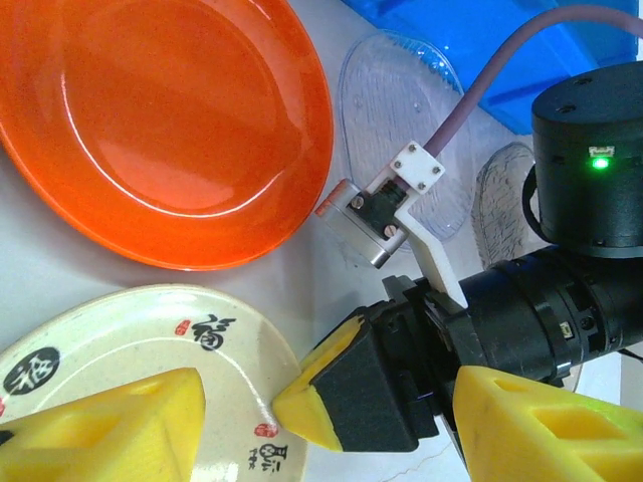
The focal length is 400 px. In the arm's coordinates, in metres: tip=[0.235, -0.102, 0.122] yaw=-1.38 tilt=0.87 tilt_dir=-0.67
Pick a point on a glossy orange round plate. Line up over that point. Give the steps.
Glossy orange round plate: at (151, 132)
Where the gripper would land: (167, 335)
Gap right in the picture ≈ -0.011 m
Gap up in the picture ≈ 0.087 m
Picture right, in the arm's axes = (cos(yaw), sin(yaw)) = (cos(-1.38), sin(-1.38)) = (0.190, -0.982)
Picture up, in the arm's axes = (-sin(yaw), cos(yaw)) = (0.982, 0.190)
Move = gap right × picture right + gap up × picture up = -0.011 × (0.190, -0.982) + 0.087 × (0.982, 0.190) = (0.083, 0.027) m
Goal = tip + move = (0.235, -0.102) + (0.083, 0.027) = (0.318, -0.075) m
Distance to move = √(0.083² + 0.027²) = 0.087 m
Already lined up (within 0.02 m)? 0.087 ≥ 0.02, so no
